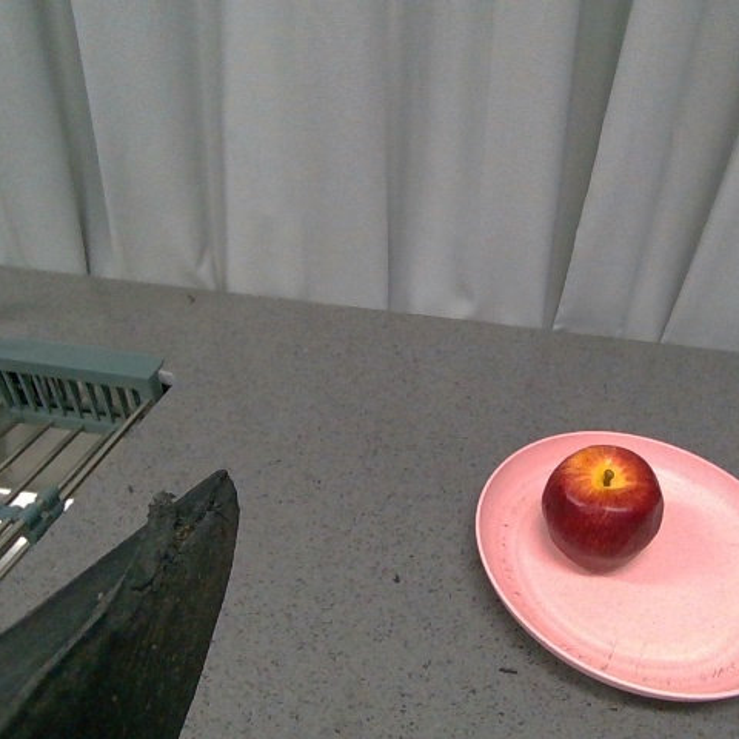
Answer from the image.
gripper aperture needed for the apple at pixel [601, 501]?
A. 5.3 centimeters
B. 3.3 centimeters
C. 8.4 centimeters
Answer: C. 8.4 centimeters
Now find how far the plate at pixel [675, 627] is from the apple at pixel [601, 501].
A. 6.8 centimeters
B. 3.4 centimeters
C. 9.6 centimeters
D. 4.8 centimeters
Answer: C. 9.6 centimeters
